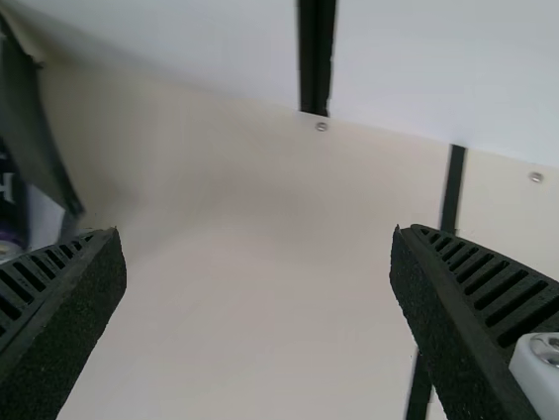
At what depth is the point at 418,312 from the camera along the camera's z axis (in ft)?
0.31

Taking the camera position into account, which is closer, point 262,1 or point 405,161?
point 262,1

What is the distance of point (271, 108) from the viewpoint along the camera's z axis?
51.5 centimetres

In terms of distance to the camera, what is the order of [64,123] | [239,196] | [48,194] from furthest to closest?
[64,123] > [239,196] > [48,194]

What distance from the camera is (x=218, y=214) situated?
44.0 cm

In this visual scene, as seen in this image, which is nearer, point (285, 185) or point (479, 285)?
point (479, 285)

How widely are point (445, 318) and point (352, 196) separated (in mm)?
368

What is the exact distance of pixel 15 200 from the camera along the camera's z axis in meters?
0.41

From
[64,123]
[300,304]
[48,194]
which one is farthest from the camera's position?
[64,123]

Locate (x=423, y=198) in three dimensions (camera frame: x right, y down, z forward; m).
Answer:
(0.163, -0.013, 0.434)

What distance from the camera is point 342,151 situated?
474 mm

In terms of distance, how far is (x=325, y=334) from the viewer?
36.7cm

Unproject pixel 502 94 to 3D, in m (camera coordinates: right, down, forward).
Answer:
(0.228, -0.118, 0.392)

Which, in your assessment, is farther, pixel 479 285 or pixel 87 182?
pixel 87 182

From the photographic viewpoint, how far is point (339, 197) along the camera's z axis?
0.44 m

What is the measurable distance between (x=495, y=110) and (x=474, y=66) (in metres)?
0.06

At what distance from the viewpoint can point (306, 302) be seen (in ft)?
1.26

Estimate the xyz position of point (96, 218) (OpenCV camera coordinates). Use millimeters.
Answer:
(-209, 10, 446)

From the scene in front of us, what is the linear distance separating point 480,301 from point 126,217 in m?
0.42

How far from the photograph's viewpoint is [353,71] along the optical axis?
432 mm

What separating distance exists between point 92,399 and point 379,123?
16.79 inches

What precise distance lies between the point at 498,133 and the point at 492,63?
3.70 inches

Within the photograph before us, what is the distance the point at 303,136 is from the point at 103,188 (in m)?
0.25
